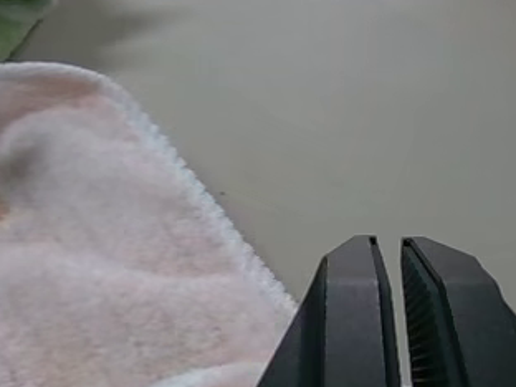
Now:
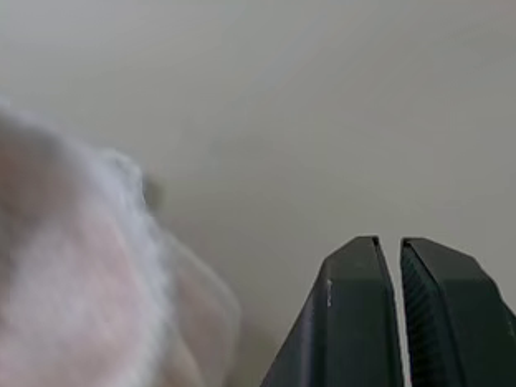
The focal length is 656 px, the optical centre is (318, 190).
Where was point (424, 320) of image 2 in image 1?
on the gripper
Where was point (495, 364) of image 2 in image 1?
on the gripper
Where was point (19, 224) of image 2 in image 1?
out of view
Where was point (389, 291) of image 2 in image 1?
on the gripper
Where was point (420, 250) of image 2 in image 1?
on the gripper
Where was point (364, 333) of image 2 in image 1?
on the gripper
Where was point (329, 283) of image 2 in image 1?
on the gripper
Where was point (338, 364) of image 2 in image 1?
on the gripper
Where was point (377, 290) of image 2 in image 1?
on the gripper
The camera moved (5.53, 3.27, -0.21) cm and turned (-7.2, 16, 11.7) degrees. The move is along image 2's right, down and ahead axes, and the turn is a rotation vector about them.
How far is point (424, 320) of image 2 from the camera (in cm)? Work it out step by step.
Same point in image 1: it moves with the camera, so can't triangulate
Depth by eye ≈ 7.8 cm
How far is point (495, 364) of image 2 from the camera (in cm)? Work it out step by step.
Same point in image 1: it moves with the camera, so can't triangulate
Depth by eye ≈ 6.7 cm
